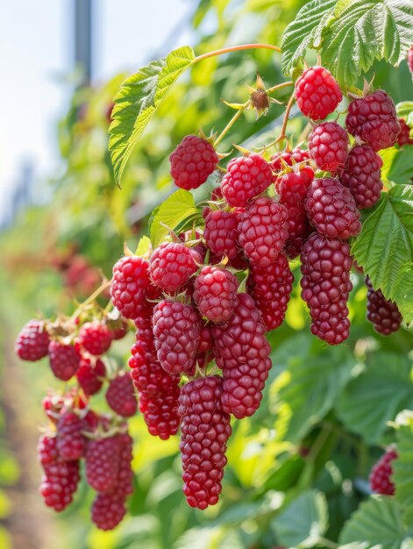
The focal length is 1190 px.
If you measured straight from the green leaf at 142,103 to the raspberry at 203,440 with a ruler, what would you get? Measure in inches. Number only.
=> 5.5
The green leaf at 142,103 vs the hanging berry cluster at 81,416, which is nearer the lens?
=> green leaf
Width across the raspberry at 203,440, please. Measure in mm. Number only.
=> 17
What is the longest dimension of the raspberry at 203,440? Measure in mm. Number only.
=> 49
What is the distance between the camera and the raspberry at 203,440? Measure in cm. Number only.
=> 44.1
